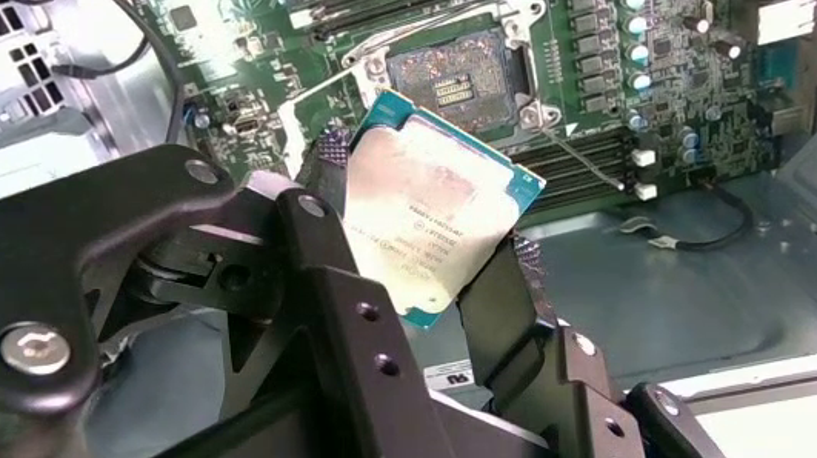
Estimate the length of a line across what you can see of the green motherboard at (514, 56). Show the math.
Physical size ≈ 30.2 cm
Edge pixels: (177, 56), (788, 56)
Size in pixels = 788 - 177 = 611 px
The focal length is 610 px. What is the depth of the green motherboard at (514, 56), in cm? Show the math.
Depth = focal length × physical size / size in pixels = 610 × 30.2 / 611 = 30.2 cm
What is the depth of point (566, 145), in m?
0.327
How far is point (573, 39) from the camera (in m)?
0.300
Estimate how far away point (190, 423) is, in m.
0.296
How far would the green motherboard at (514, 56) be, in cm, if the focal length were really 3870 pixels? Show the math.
Depth = focal length × physical size / size in pixels = 3870 × 30.2 / 611 = 191.3 cm
